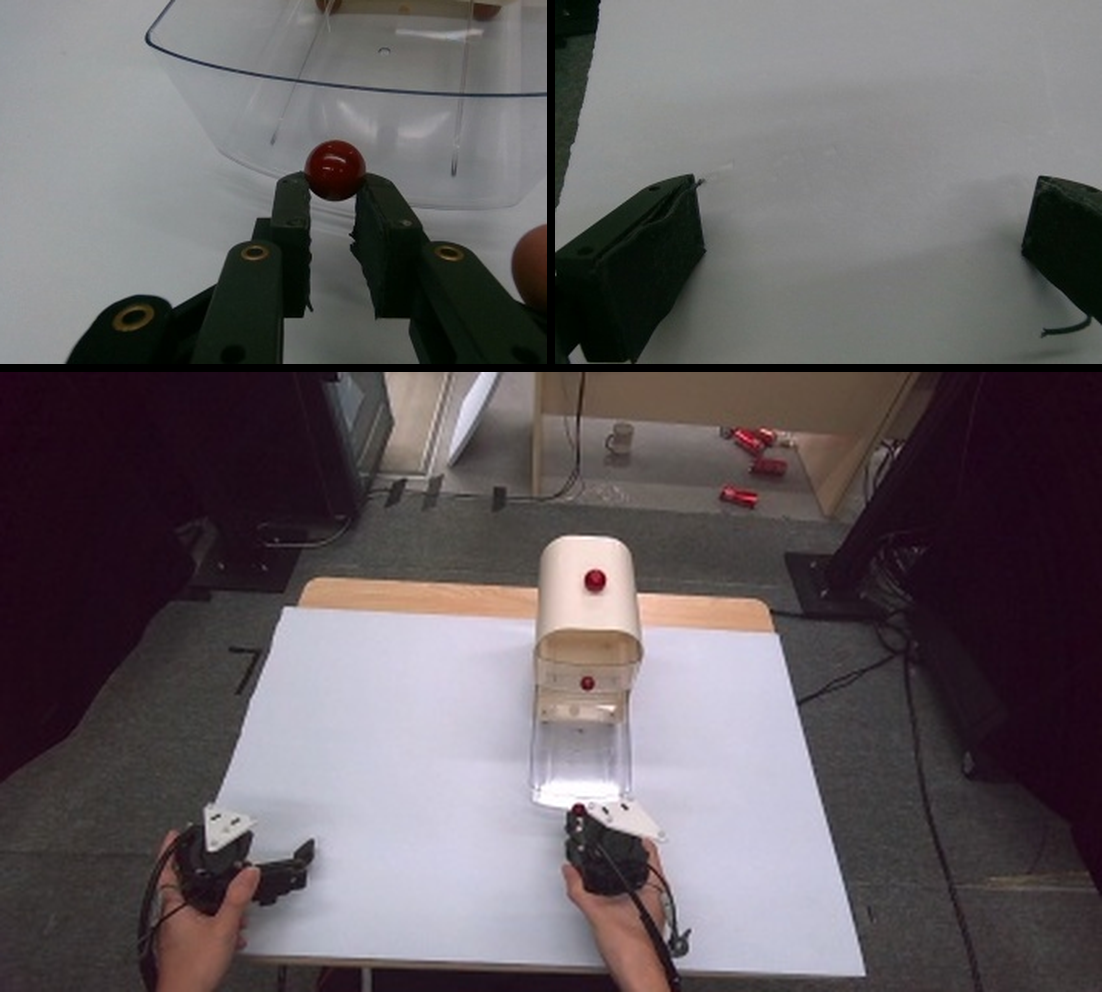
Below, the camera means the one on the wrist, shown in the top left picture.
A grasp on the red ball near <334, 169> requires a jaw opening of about 0.017 meters.
